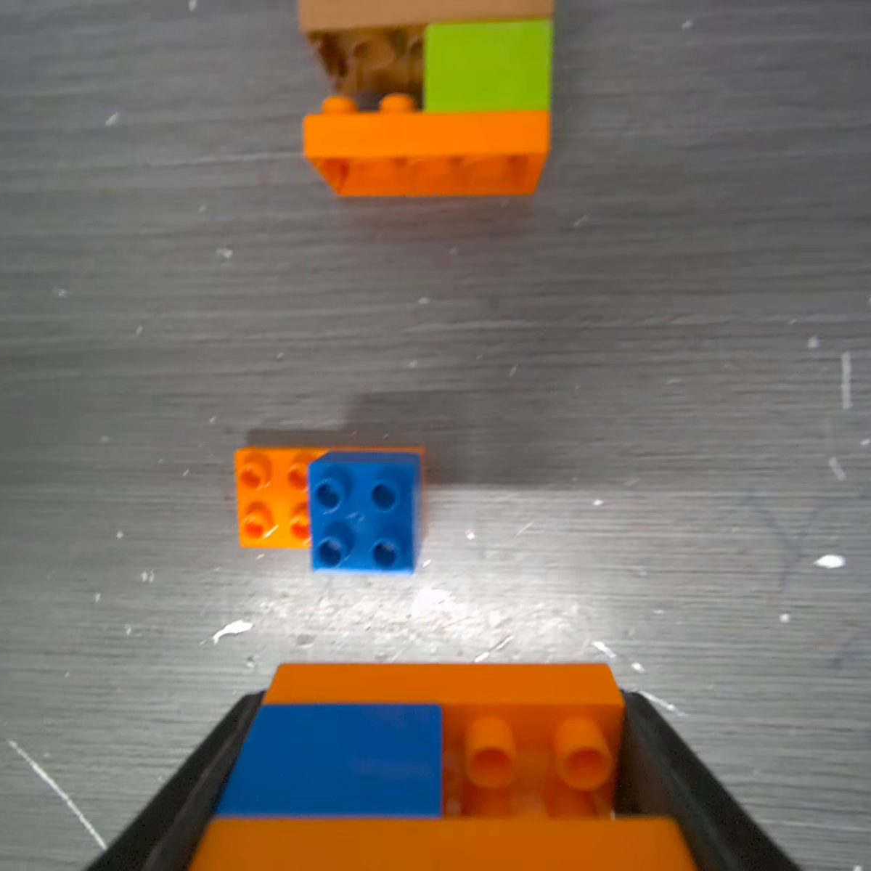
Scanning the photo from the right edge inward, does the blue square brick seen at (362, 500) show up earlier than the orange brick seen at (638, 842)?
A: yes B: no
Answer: B
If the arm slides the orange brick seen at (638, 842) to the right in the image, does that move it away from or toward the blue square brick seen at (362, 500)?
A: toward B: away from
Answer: B
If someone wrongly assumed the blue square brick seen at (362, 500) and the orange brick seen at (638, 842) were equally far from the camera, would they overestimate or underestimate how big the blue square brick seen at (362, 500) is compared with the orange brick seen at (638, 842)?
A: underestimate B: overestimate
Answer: A
